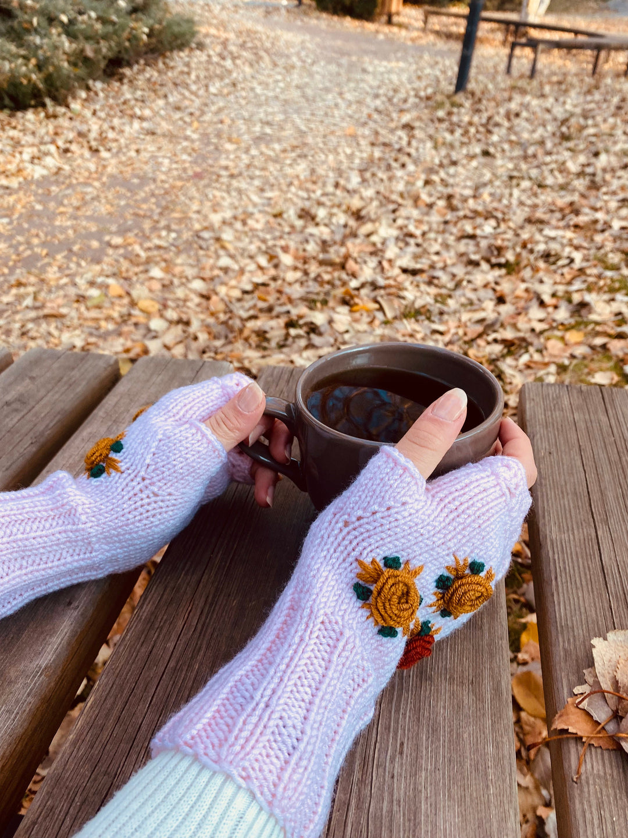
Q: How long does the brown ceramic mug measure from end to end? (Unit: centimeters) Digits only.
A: 13.2
